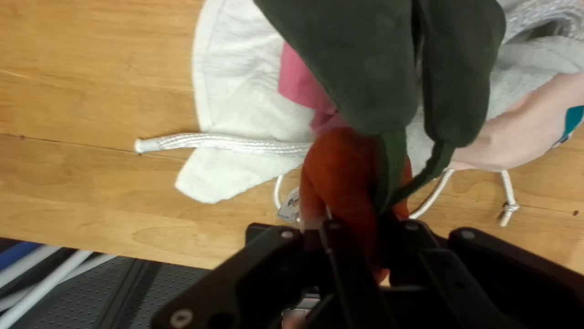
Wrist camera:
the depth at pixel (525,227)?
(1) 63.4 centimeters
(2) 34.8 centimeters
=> 2
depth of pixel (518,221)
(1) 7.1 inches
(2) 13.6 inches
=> 2
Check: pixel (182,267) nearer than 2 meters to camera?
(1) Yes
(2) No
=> 1
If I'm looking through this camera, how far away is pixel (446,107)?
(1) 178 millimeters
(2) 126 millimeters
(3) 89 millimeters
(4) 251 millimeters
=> 2
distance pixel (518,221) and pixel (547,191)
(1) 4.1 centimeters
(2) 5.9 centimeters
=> 1
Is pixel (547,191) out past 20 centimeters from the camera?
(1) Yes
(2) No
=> 1
